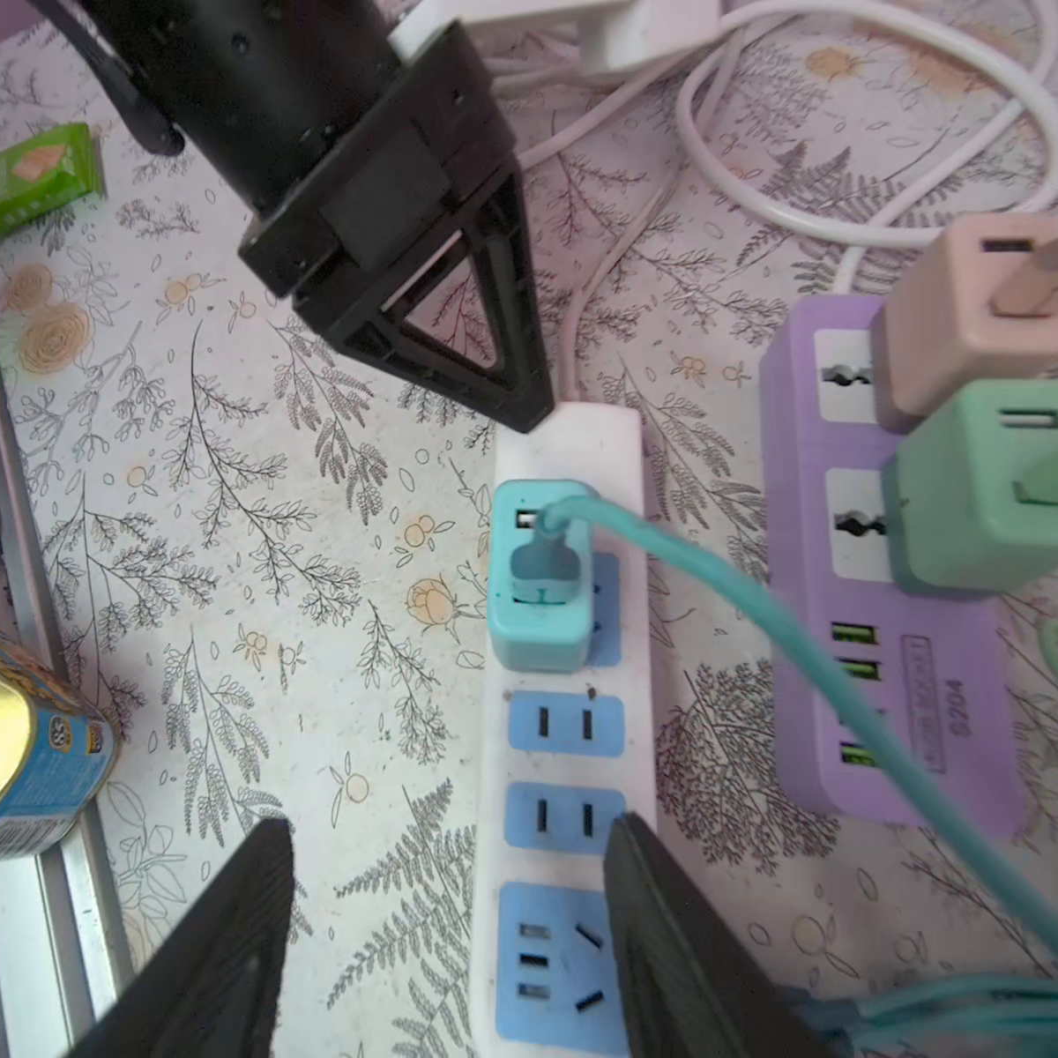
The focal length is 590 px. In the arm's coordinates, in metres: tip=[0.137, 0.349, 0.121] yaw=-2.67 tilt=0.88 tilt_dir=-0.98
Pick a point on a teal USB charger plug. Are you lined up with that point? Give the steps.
Teal USB charger plug: pixel (538, 570)
Spot straight below the gripper: (481, 823)
Error right in the picture ≈ 0.019 m
Error up in the picture ≈ 0.052 m
Picture right, in the arm's axes = (cos(yaw), sin(yaw)) = (cos(-2.67), sin(-2.67)) = (-0.891, -0.454)
Picture up, in the arm's axes = (-sin(yaw), cos(yaw)) = (0.454, -0.891)
Move = error right * picture right + error up * picture up = 0.019 * (-0.891, -0.454) + 0.052 * (0.454, -0.891) = (0.007, -0.055) m
New position = tip + move = (0.137, 0.349) + (0.007, -0.055) = (0.144, 0.294) m
Distance to move = sqrt(0.007^2 + (-0.055)^2) = 0.055 m
Lined up (within 0.02 m)? 0.055 >= 0.02, so no
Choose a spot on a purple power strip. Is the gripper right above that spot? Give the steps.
Purple power strip: pixel (920, 644)
Spot straight below the gripper: (481, 823)
Error right in the picture ≈ 0.126 m
Error up in the picture ≈ 0.042 m
Picture right, in the arm's axes = (cos(yaw), sin(yaw)) = (cos(-2.67), sin(-2.67)) = (-0.891, -0.454)
Picture up, in the arm's axes = (-sin(yaw), cos(yaw)) = (0.454, -0.891)
Move = error right * picture right + error up * picture up = 0.126 * (-0.891, -0.454) + 0.042 * (0.454, -0.891) = (-0.093, -0.095) m
New position = tip + move = (0.137, 0.349) + (-0.093, -0.095) = (0.044, 0.254) m
Distance to move = sqrt((-0.093)^2 + (-0.095)^2) = 0.133 m
Lined up (within 0.02 m)? 0.133 >= 0.02, so no
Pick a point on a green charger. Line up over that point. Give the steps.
Green charger: pixel (1002, 479)
Spot straight below the gripper: (481, 823)
Error right in the picture ≈ 0.126 m
Error up in the picture ≈ 0.068 m
Picture right, in the arm's axes = (cos(yaw), sin(yaw)) = (cos(-2.67), sin(-2.67)) = (-0.891, -0.454)
Picture up, in the arm's axes = (-sin(yaw), cos(yaw)) = (0.454, -0.891)
Move = error right * picture right + error up * picture up = 0.126 * (-0.891, -0.454) + 0.068 * (0.454, -0.891) = (-0.081, -0.118) m
New position = tip + move = (0.137, 0.349) + (-0.081, -0.118) = (0.056, 0.231) m
Distance to move = sqrt((-0.081)^2 + (-0.118)^2) = 0.143 m
Already lined up (within 0.02 m)? 0.143 >= 0.02, so no
